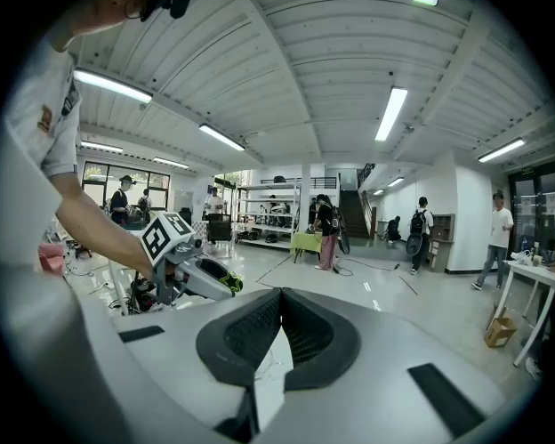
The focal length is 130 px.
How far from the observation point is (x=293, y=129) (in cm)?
255.2

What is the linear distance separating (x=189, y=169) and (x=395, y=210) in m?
8.606

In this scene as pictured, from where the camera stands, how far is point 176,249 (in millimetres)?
203

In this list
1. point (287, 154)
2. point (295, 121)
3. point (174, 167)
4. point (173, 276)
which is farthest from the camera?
point (174, 167)

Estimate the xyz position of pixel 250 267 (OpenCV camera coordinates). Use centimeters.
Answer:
(-54.0, 90.1, 256.9)

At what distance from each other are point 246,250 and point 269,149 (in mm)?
2911

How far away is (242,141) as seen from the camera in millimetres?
3150

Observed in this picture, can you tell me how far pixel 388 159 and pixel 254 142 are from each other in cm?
361.4

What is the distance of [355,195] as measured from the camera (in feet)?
15.390

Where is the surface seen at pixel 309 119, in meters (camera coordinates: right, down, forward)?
(0.540, -1.784, 1.971)

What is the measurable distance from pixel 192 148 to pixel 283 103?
9.799ft

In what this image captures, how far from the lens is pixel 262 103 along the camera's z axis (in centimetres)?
183.9

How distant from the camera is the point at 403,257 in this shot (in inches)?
111.90

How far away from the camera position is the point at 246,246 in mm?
3892

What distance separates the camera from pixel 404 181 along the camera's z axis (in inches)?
150.49

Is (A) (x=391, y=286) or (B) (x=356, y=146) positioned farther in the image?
(B) (x=356, y=146)

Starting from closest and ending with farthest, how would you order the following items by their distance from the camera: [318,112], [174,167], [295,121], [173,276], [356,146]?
[173,276]
[318,112]
[295,121]
[356,146]
[174,167]

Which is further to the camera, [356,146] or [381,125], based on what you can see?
[356,146]

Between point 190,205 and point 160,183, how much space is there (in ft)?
5.401

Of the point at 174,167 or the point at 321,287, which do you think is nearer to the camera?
the point at 321,287

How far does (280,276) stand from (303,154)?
3346mm

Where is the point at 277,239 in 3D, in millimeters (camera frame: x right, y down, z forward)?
(13, 548, 4093)

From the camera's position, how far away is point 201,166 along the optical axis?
14.564 ft
